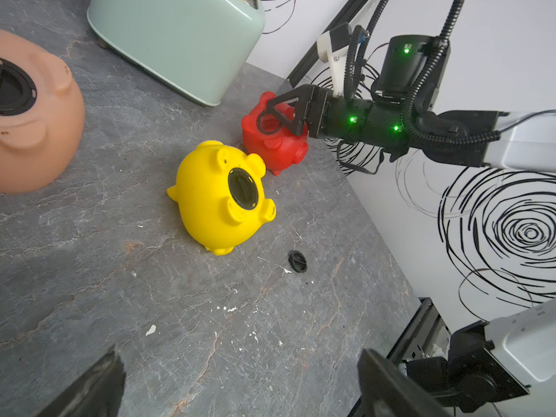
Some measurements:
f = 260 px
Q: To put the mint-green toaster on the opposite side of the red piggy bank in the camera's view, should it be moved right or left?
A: Right
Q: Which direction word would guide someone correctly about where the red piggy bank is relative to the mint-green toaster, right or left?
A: Right
